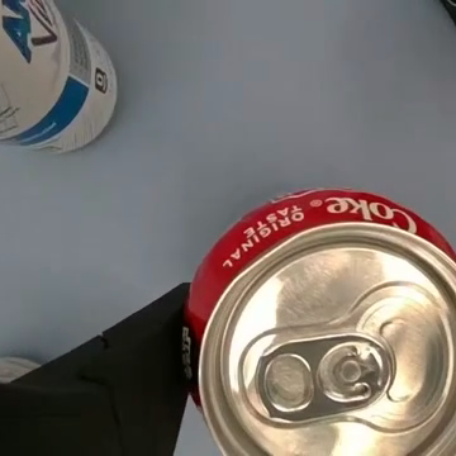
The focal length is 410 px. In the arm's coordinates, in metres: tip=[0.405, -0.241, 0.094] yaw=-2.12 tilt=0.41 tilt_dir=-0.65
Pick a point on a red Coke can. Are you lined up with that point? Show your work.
Red Coke can: pixel (341, 342)
Where the gripper would land: (325, 303)
Error right in the image ≈ -0.003 m
Error up in the image ≈ -0.003 m
Image right, in the arm's axes = (cos(yaw), sin(yaw)) = (cos(-2.12), sin(-2.12)) = (-0.522, -0.853)
Image up, in the arm's axes = (-sin(yaw), cos(yaw)) = (0.853, -0.522)
Move = error right × image right + error up × image up = -0.003 × (-0.522, -0.853) + (-0.003) × (0.853, -0.522) = (-0.001, 0.004) m
Goal = tip + move = (0.405, -0.241) + (-0.001, 0.004) = (0.404, -0.237) m
Length of the move = √((-0.001)² + 0.004²) = 0.004 m
Lined up (within 0.02 m)? 0.004 < 0.02, so yes
